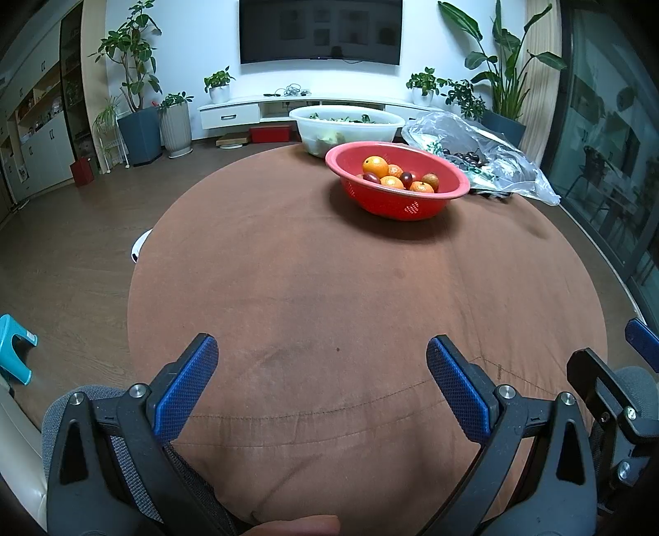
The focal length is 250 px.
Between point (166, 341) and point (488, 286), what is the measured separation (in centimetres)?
31.1

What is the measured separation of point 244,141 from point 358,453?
90.08 inches

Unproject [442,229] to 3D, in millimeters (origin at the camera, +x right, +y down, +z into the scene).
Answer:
(155, -45, 296)

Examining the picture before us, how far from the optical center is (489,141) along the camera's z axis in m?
0.379

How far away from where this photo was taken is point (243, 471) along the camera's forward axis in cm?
11.0

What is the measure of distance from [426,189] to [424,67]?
221.3 cm

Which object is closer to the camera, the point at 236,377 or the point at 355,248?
the point at 236,377

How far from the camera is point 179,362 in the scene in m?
0.079

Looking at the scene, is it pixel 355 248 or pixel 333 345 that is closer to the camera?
pixel 333 345

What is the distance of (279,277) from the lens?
23.2 centimetres

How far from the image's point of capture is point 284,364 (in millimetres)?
169

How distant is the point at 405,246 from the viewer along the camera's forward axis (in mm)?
268

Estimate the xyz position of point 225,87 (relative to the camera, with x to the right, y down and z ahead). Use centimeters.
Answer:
(-78.9, -144.9, 159.7)

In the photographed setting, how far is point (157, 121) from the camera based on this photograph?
168.8 cm

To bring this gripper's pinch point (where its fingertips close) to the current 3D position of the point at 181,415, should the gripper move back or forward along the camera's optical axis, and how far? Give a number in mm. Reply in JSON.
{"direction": "back", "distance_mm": 64}

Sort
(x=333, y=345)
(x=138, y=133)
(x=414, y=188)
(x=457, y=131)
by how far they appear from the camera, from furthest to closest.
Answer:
(x=138, y=133)
(x=457, y=131)
(x=414, y=188)
(x=333, y=345)

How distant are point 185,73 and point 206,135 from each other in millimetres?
683

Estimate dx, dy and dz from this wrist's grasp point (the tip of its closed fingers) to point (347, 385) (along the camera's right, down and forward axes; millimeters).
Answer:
(18, 47, 27)

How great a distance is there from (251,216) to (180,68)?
93.49 inches

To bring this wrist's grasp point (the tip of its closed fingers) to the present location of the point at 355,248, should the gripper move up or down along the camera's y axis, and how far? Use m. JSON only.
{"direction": "up", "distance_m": 0.052}

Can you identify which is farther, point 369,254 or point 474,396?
point 369,254

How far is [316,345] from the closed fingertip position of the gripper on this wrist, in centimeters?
5.6

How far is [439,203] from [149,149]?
2.529 metres

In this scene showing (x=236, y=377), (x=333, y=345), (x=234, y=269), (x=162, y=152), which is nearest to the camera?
(x=236, y=377)

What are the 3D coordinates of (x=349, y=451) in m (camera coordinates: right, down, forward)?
(0.017, 0.113, 0.123)

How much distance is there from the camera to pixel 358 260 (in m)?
0.250

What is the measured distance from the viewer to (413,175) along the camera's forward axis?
36.8cm
